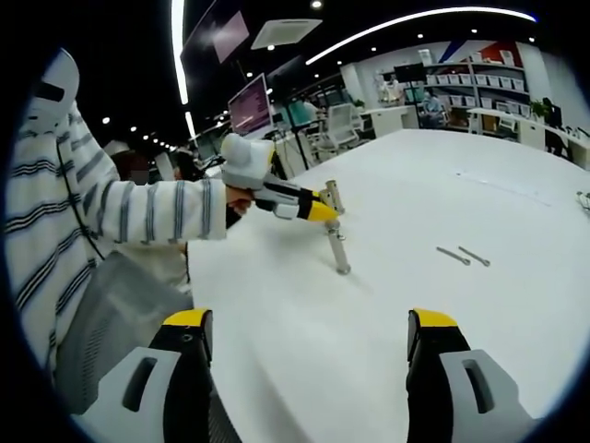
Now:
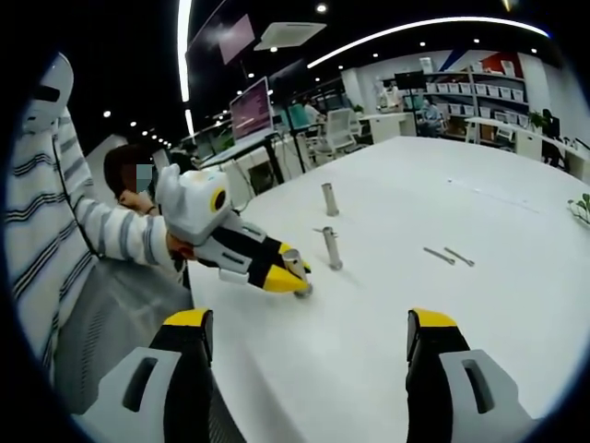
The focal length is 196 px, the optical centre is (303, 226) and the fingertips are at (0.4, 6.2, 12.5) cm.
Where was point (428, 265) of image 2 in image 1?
[441, 266]
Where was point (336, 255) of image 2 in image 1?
[344, 258]
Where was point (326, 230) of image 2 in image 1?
[332, 232]
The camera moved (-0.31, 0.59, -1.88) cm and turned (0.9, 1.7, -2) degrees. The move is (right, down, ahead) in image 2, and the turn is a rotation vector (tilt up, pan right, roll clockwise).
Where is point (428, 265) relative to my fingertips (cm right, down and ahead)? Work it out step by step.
In image 1: (441, 266)
Lens distortion: too large to triangulate
Estimated depth ≈ 21.6 cm
Right of the camera ≈ 16.3 cm
Down from the camera ≈ 5.1 cm
Offset = (right, down, depth) − fingertips = (16.3, 5.1, 21.6) − (0.4, 6.2, 12.5) = (15.9, -1.1, 9.1) cm
Between the fingers? no
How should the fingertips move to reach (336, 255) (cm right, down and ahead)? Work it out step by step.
In image 1: (344, 258)
Lens distortion: small
With the camera's turn undone = (344, 258) rotated by (-0.9, -1.7, 2) degrees = (337, 262)
Parallax in y = 262 − 255 = 7 px, too small to triangulate
Estimated depth ≈ 25.5 cm
Right of the camera = (x − centre x) × depth ÷ focal length = (336 − 303) × 25.5 ÷ 196 = 4.3 cm
Down from the camera = (y − centre y) × depth ÷ focal length = (255 − 226) × 25.5 ÷ 196 = 3.8 cm
Offset = (right, down, depth) − fingertips = (4.3, 3.8, 25.5) − (0.4, 6.2, 12.5) = (3.9, -2.4, 13.0) cm
Between the fingers? no
